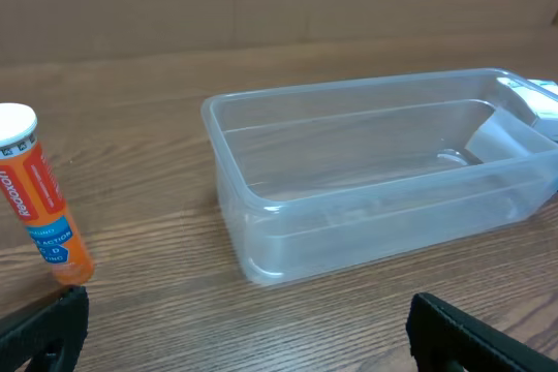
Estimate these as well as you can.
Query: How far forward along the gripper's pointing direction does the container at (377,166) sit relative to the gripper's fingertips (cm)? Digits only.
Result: 27.4
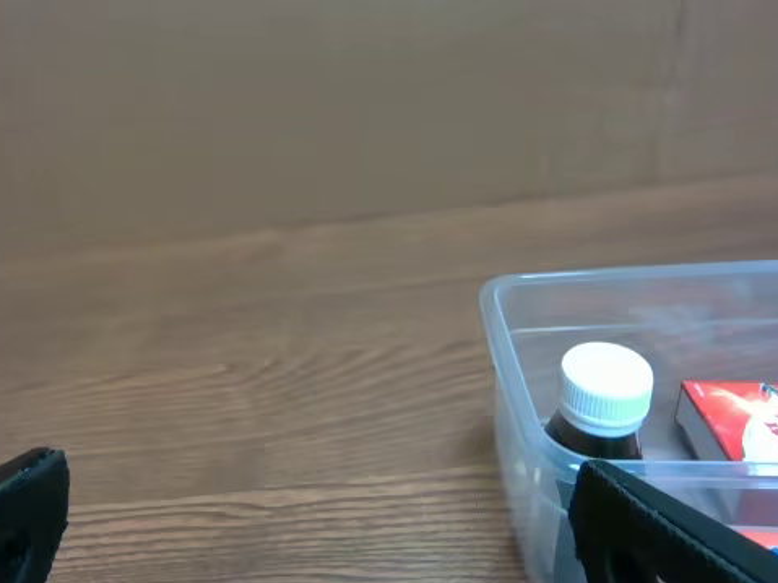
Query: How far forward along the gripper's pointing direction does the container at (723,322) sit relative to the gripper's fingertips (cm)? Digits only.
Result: 17.0
